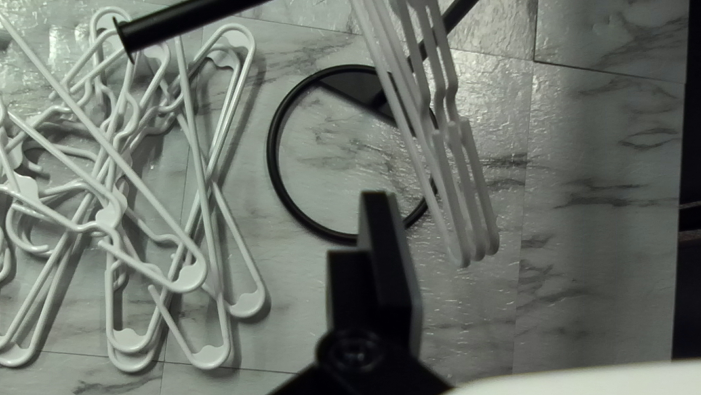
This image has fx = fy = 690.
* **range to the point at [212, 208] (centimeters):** 60
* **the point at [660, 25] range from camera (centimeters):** 71
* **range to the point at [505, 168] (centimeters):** 66
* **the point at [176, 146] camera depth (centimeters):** 59
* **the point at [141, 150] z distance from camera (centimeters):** 59
